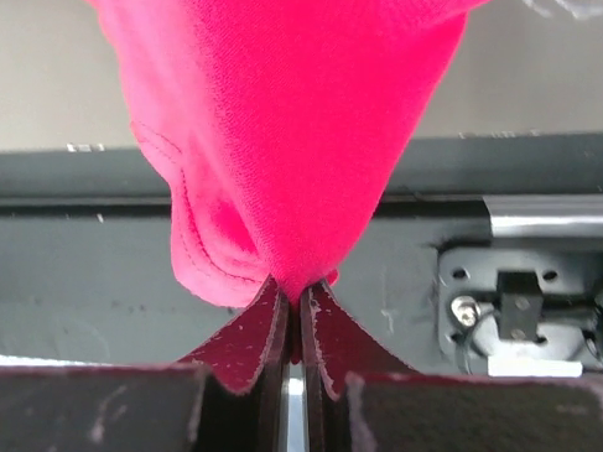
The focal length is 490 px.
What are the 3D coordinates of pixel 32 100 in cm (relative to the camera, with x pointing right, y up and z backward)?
(-13.4, 6.2, -23.9)

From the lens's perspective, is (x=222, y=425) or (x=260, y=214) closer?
(x=222, y=425)

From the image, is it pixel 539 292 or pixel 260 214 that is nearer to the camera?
pixel 260 214

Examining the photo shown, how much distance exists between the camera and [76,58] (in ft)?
0.729

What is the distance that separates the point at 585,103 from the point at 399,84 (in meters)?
0.090

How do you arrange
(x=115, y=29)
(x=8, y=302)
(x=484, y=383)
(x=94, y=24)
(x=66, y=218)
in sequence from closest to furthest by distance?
(x=484, y=383) → (x=115, y=29) → (x=94, y=24) → (x=66, y=218) → (x=8, y=302)

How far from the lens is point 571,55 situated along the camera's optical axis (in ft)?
0.584

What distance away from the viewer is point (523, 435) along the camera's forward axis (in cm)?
3.1

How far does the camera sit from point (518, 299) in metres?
0.234

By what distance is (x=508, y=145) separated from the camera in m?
0.214

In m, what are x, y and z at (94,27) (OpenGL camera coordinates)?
(-0.092, 0.088, -0.212)

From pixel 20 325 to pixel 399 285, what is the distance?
0.838ft

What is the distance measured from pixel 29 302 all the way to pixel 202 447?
33.4 centimetres

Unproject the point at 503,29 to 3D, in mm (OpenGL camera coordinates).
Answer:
(76, 74, -178)

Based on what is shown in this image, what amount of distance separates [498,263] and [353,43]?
0.137 meters

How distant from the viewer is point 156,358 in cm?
31.4

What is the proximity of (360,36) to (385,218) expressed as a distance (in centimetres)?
11.0

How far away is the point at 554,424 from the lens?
0.031 metres

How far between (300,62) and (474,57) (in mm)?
88

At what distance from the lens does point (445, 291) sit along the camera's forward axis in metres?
0.241

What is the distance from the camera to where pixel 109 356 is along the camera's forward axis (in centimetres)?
32.3

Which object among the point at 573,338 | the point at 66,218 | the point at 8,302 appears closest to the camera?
the point at 573,338

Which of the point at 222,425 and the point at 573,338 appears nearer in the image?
the point at 222,425
